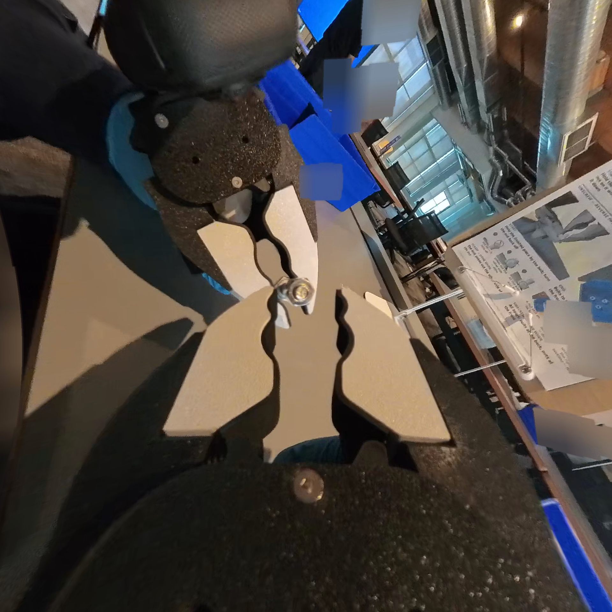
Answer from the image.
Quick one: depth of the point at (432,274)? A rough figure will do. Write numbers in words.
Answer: One hundred seventy-six centimetres
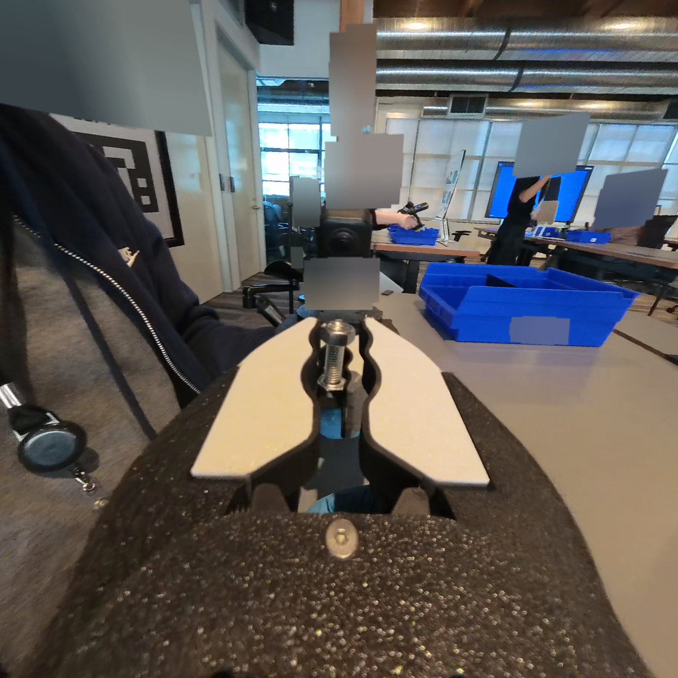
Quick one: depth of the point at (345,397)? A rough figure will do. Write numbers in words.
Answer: Fifteen centimetres
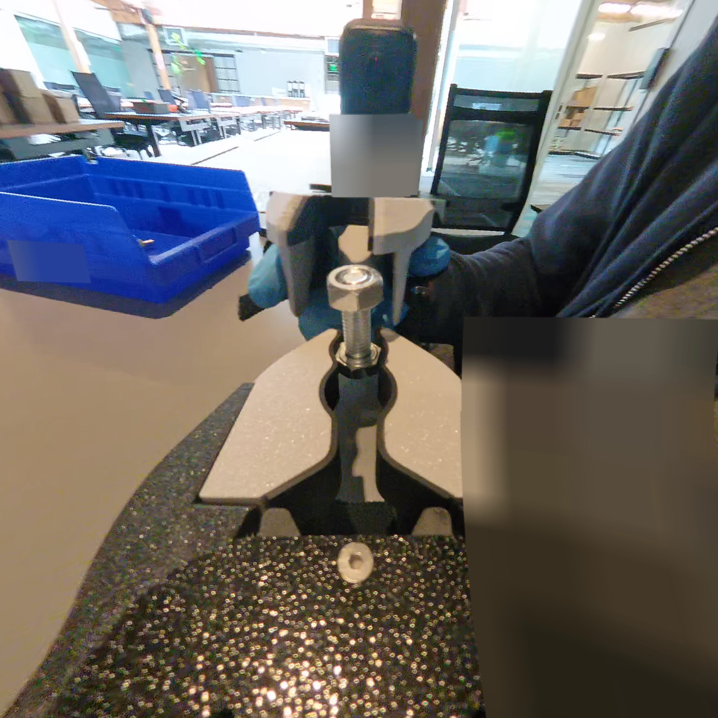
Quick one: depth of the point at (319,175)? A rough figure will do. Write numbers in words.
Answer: Ninety-four centimetres
